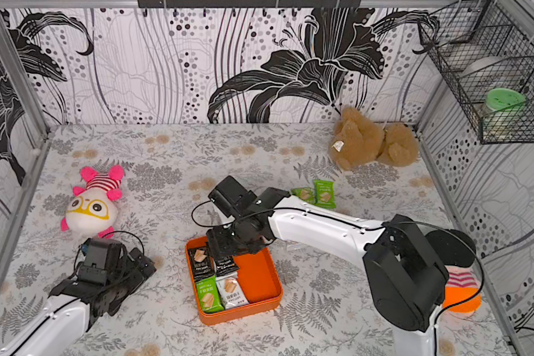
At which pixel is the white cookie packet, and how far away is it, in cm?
(233, 295), 87.0 cm
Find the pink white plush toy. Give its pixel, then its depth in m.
(92, 209), 0.961 m
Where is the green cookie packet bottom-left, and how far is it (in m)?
(210, 295), 0.868 m
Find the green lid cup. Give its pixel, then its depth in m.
(502, 109), 0.730 m
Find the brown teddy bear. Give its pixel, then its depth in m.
(358, 142), 1.069 m
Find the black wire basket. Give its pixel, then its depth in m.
(513, 86), 0.831 m
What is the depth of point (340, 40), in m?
1.060
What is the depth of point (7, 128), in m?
1.080
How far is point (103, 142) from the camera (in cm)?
120.5
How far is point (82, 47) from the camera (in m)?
1.059
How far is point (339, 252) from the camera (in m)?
0.573
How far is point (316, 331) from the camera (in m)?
0.853
